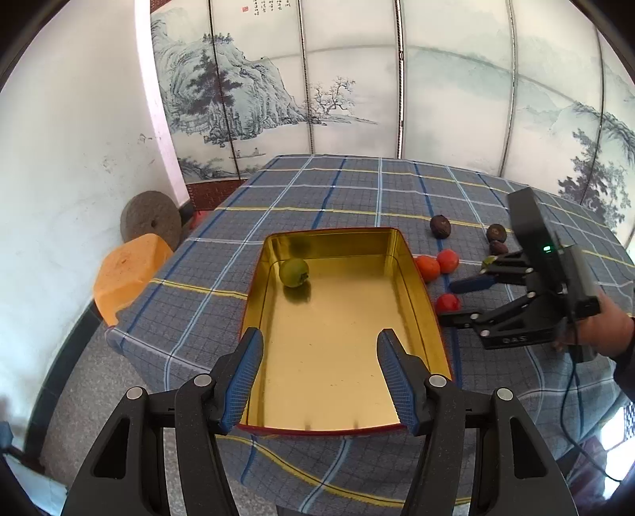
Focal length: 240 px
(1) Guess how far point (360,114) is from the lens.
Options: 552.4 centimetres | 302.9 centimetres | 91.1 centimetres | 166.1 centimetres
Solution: 91.1 centimetres
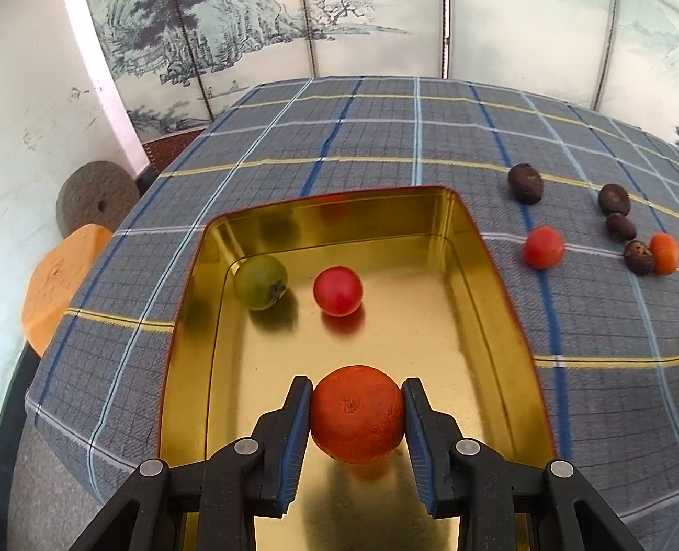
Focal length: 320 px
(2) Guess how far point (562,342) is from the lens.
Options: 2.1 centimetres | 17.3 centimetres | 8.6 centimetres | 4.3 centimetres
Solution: 17.3 centimetres
